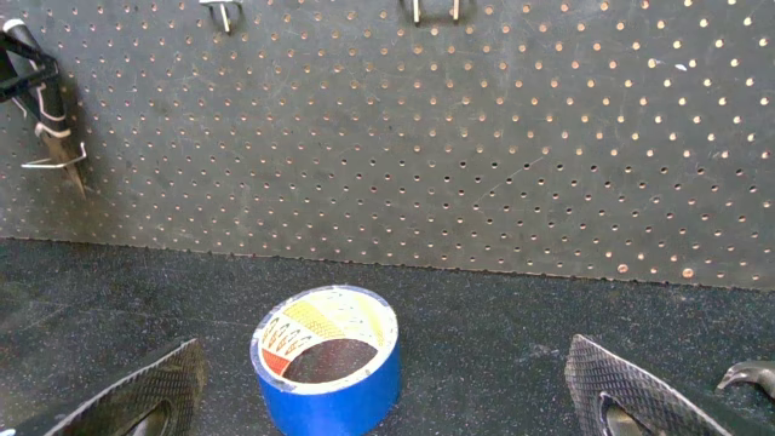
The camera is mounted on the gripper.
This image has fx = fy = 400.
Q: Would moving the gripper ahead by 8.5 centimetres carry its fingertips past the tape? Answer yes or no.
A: no
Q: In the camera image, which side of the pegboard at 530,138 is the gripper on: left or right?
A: left
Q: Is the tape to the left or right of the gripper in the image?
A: left
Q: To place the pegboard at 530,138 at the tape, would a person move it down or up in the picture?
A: down
